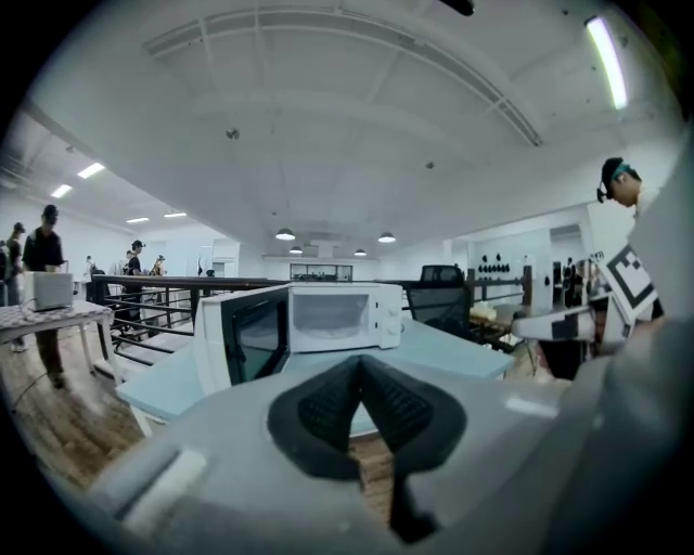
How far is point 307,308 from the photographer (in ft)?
2.09

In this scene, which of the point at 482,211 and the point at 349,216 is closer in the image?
the point at 482,211

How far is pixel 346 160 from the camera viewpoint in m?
2.70

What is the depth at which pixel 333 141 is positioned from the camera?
2.27 m

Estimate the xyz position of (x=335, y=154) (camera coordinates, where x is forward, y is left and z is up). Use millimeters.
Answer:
(2540, 318, 2206)

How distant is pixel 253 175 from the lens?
8.744ft

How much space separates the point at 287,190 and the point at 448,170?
3.47 metres

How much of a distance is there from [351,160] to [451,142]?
5.925ft

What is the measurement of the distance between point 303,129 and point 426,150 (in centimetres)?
209.5

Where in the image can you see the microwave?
[338, 318]

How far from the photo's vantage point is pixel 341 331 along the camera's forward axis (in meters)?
0.70

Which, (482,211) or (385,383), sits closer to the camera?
(385,383)

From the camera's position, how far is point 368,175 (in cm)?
303.8

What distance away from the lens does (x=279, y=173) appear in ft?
9.27

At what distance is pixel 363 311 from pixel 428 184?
12.025ft

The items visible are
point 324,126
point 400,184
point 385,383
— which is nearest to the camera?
point 385,383

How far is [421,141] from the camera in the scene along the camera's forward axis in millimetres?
2158

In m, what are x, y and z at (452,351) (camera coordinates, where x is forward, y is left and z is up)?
(0.557, -0.393, -0.297)
